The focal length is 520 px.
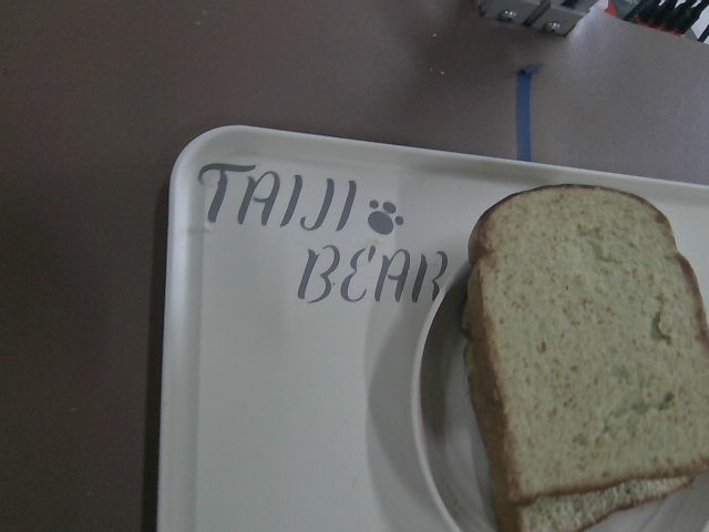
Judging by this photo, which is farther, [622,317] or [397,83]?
[397,83]

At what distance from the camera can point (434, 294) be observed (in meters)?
0.283

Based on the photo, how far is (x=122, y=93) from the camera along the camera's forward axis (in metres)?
0.250

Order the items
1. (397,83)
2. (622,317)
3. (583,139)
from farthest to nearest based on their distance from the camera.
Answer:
1. (583,139)
2. (397,83)
3. (622,317)

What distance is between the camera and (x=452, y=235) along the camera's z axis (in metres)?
0.292

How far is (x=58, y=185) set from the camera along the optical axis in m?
0.235

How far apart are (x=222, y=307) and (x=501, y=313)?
13.2 cm

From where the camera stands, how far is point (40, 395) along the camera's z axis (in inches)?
8.66

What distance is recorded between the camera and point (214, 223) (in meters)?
0.253

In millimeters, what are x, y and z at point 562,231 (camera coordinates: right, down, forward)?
(102, -19, 253)

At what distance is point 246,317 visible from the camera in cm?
25.0

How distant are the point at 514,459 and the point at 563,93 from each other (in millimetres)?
235

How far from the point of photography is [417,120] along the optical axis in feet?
0.977

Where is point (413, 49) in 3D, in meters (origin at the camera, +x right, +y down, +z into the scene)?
(0.035, -0.130, 0.305)

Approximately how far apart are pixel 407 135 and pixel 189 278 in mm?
144

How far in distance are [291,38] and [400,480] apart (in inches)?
9.48

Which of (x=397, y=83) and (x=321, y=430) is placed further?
(x=397, y=83)

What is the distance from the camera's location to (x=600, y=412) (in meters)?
0.234

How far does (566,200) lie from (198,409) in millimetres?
205

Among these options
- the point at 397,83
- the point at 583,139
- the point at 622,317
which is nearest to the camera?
the point at 622,317

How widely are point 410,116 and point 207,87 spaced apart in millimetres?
112

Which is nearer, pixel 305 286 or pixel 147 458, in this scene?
pixel 147 458

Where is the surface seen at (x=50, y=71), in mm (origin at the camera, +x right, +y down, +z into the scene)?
(-144, -93, 242)
